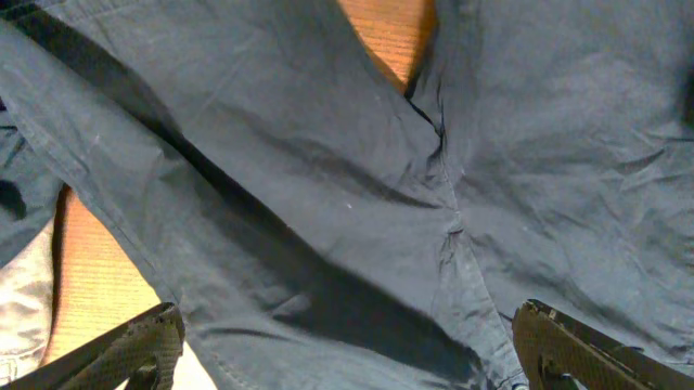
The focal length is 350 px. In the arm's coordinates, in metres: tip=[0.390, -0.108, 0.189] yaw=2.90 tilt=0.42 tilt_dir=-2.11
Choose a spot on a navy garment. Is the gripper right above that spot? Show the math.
Navy garment: pixel (348, 217)
Where the gripper would land: (317, 223)
Gap right in the picture ~ 0.025 m
Gap up in the picture ~ 0.005 m
Picture right, in the arm's axes = (cos(yaw), sin(yaw)) = (cos(2.90), sin(2.90)) = (-0.971, 0.239)
Picture up, in the arm's axes = (-sin(yaw), cos(yaw)) = (-0.239, -0.971)
Move = gap right * picture right + gap up * picture up = 0.025 * (-0.971, 0.239) + 0.005 * (-0.239, -0.971) = (-0.025, 0.001) m
Target = tip + move = (0.390, -0.108) + (-0.025, 0.001) = (0.365, -0.107) m
Length of the move = sqrt((-0.025)**2 + 0.001**2) = 0.025 m
Lined up (within 0.02 m)? 0.025 >= 0.02, so no
